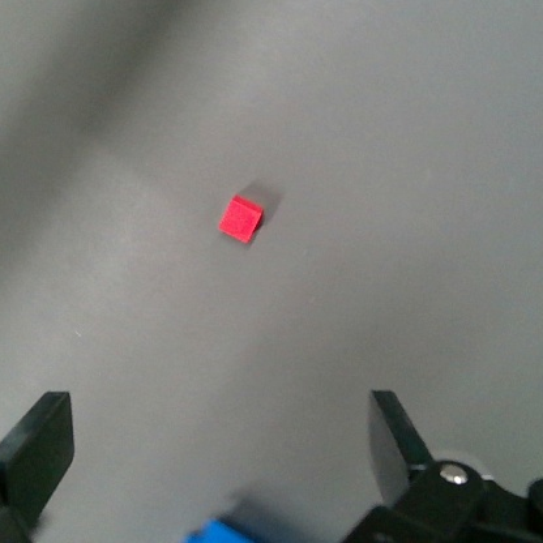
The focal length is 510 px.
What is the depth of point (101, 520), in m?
0.683
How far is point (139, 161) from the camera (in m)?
0.575
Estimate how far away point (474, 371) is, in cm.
58.6
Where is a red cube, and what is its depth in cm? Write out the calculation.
Location: (242, 217)
Opposite edges: (232, 237), (250, 201)
Size in pixels = √((250 − 232)² + (237 − 201)²) = 40 px
Physical size ≈ 4.6 cm
Depth = focal length × physical size / size in pixels = 510 × 4.6 / 40 = 58.6 cm
